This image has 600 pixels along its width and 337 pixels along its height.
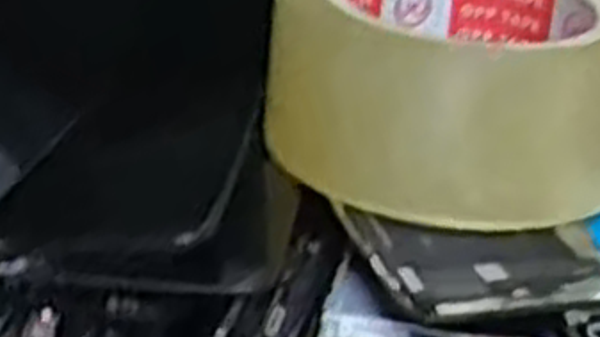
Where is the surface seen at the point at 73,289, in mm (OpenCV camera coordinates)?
(-57, 30, 331)

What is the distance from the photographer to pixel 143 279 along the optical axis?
33.0cm

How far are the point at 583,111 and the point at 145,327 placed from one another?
135mm

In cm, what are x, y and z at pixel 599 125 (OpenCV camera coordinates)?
(8.5, -1.2, 37.3)

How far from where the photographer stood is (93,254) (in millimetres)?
327

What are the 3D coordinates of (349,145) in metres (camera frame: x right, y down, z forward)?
(0.014, -0.006, 0.363)

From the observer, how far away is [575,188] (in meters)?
0.37

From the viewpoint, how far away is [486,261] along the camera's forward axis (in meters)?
0.35

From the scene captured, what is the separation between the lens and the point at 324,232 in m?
0.37

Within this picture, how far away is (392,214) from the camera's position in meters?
0.36

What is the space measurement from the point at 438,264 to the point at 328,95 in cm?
5.7

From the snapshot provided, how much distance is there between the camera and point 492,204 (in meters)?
0.36

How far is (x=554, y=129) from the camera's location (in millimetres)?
365

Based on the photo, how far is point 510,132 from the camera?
0.36 meters

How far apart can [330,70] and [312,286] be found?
0.06m

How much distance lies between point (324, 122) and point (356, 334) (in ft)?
0.21
